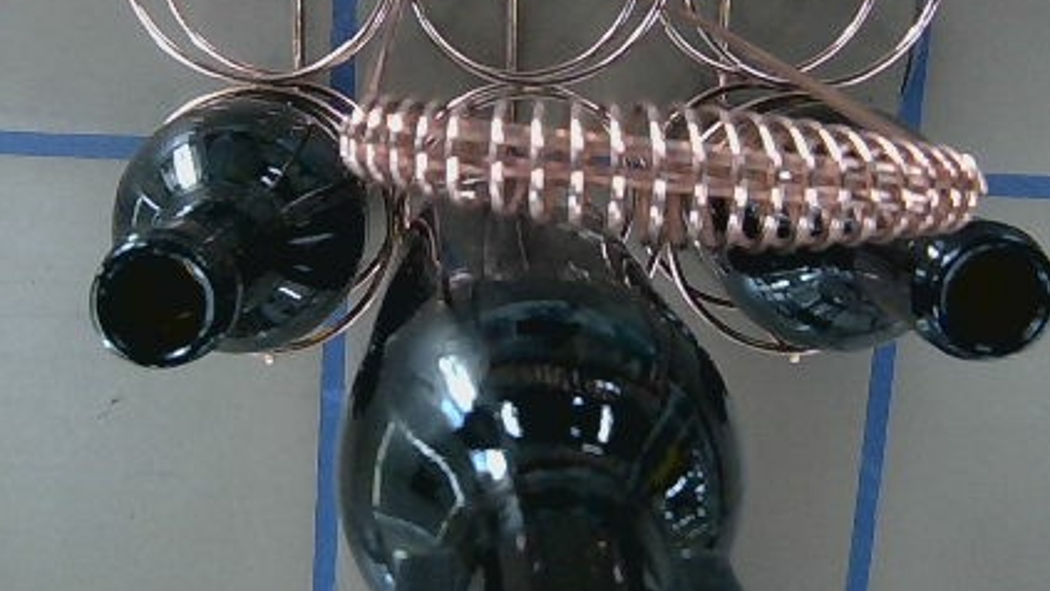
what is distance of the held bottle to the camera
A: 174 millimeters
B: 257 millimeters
A: 174 millimeters
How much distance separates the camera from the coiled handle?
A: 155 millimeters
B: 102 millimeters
A: 155 millimeters
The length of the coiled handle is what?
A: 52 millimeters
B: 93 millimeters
B: 93 millimeters
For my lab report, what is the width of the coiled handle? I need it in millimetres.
19 millimeters.
